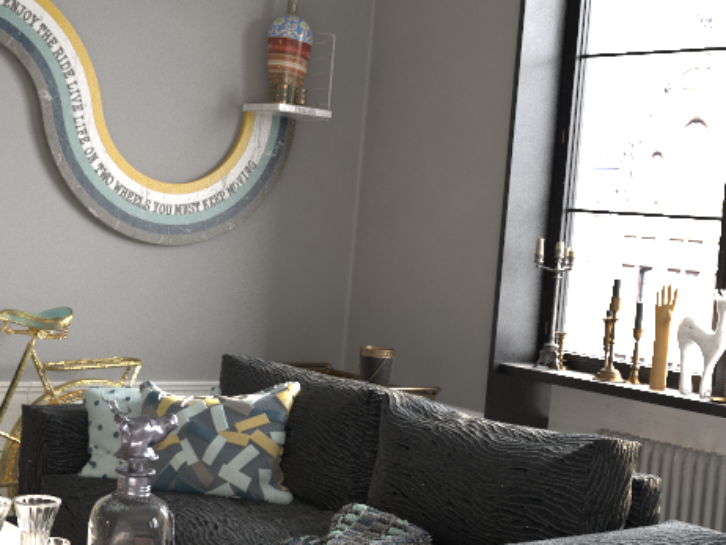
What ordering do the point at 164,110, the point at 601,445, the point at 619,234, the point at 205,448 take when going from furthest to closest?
1. the point at 619,234
2. the point at 164,110
3. the point at 205,448
4. the point at 601,445

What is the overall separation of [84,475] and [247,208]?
5.06 feet

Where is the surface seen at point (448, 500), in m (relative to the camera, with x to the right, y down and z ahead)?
(0.23, 0.60, 3.67)

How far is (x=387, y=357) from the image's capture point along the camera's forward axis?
527 cm

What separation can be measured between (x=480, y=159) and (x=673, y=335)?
39.6 m

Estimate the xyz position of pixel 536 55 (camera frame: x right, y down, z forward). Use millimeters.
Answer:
(656, -818, 5216)

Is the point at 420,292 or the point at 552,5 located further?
the point at 420,292

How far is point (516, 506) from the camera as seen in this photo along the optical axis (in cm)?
351

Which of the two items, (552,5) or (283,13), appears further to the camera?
(283,13)

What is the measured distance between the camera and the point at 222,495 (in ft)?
13.8

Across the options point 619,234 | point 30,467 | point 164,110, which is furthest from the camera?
point 619,234

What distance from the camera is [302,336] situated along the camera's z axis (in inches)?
231

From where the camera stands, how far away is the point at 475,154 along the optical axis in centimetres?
540

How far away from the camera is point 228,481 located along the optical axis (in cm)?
419

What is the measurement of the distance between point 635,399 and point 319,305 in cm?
167

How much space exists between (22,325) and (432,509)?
6.68 feet

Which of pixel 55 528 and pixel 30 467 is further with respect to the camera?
pixel 30 467

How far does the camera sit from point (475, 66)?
5423 mm

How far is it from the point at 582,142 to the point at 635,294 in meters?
40.4

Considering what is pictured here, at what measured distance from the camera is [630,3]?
45.8 metres

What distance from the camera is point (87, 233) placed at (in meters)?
5.23

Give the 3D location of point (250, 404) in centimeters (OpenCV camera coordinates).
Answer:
(-34, 41, 430)

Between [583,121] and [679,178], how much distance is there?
39.6 meters
